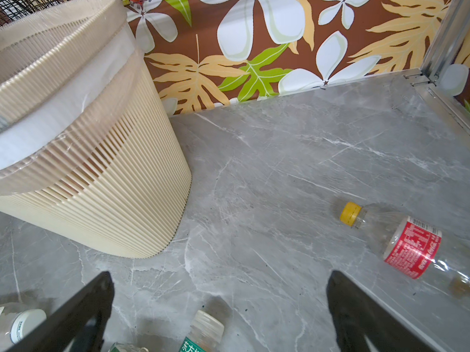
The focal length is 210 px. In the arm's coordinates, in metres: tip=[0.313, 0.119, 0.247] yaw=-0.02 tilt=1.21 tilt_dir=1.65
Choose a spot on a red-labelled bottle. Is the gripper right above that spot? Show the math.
Red-labelled bottle: at (411, 250)
Spot straight below the gripper: (268, 337)
Gap right in the image ≈ 0.172 m
Gap up in the image ≈ 0.065 m
Image right, in the arm's axes = (cos(yaw), sin(yaw)) = (cos(-0.02), sin(-0.02)) = (1.000, -0.020)
Image up, in the arm's axes = (-sin(yaw), cos(yaw)) = (0.020, 1.000)
Move = gap right × image right + gap up × image up = 0.172 × (1.000, -0.020) + 0.065 × (0.020, 1.000) = (0.173, 0.062) m
Target = tip + move = (0.313, 0.119) + (0.173, 0.062) = (0.486, 0.181) m
Length of the move = √(0.173² + 0.062²) = 0.184 m
Lined up (within 0.02 m)? 0.184 ≥ 0.02, so no
